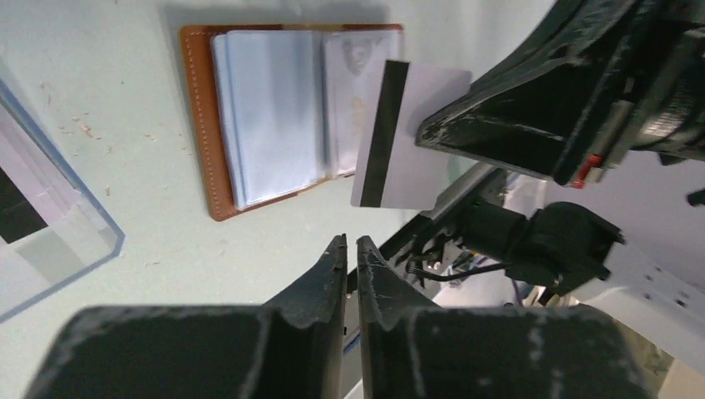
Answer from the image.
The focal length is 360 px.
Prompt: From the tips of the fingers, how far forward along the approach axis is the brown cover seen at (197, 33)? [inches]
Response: Roughly 3.4 in

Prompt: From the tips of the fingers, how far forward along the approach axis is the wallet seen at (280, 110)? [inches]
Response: Roughly 3.7 in

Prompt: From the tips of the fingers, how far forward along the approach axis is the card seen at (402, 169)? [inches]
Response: Roughly 2.5 in

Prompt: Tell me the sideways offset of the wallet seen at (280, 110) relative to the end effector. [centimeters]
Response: 4.2 cm to the left

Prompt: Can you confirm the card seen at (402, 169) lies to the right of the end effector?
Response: Yes

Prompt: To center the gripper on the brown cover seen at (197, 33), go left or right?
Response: Left

